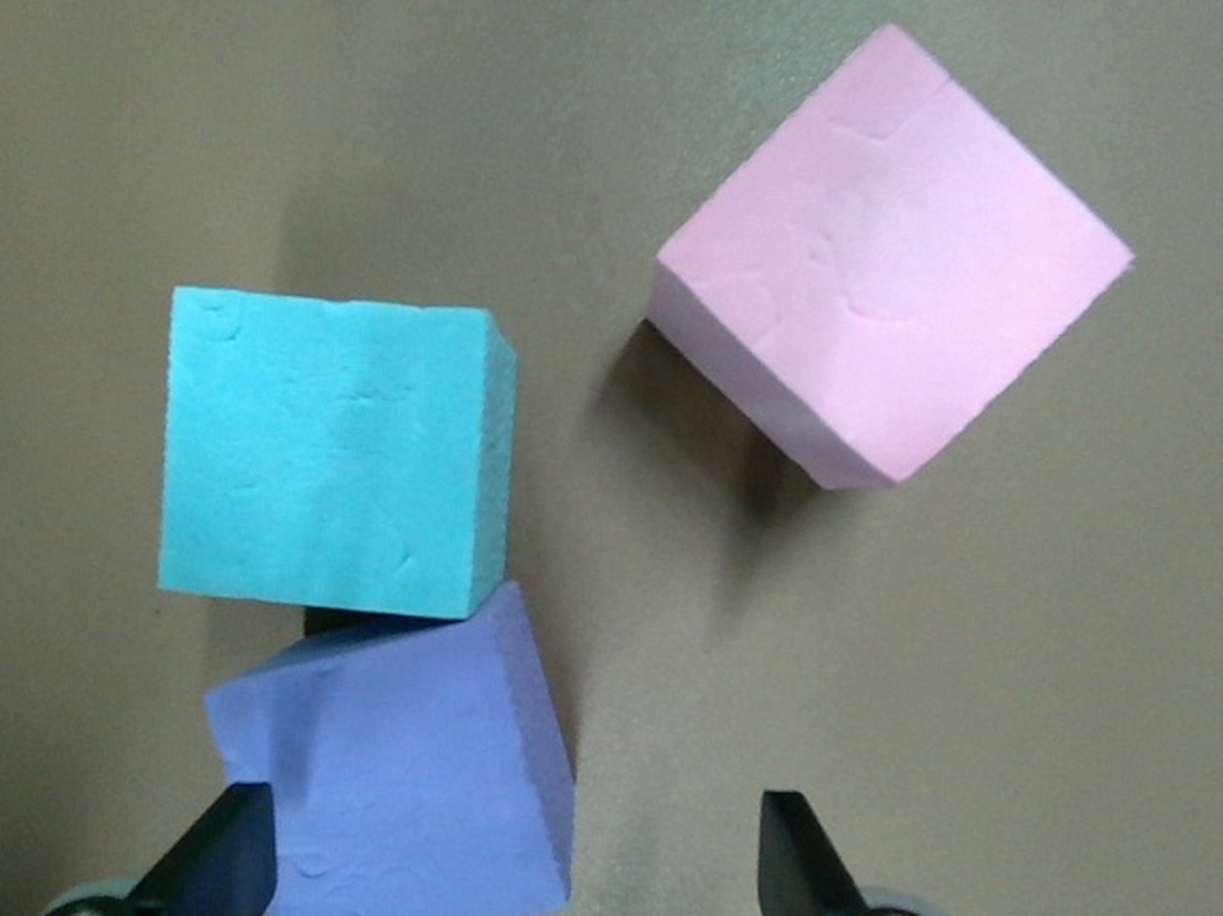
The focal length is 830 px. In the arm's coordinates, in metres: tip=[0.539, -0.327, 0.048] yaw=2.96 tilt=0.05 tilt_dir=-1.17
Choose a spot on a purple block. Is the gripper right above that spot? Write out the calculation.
Purple block: at (408, 778)
Spot straight below the gripper: (519, 832)
Error right in the picture ≈ -0.022 m
Error up in the picture ≈ 0.012 m
Picture right, in the arm's axes = (cos(yaw), sin(yaw)) = (cos(2.96), sin(2.96)) = (-0.984, 0.181)
Picture up, in the arm's axes = (-sin(yaw), cos(yaw)) = (-0.181, -0.984)
Move = error right · picture right + error up · picture up = -0.022 · (-0.984, 0.181) + 0.012 · (-0.181, -0.984) = (0.019, -0.016) m
Goal = tip + move = (0.539, -0.327) + (0.019, -0.016) = (0.558, -0.343) m
Distance to move = √(0.019² + (-0.016)²) = 0.025 m
Lined up (within 0.02 m)? 0.025 ≥ 0.02, so no
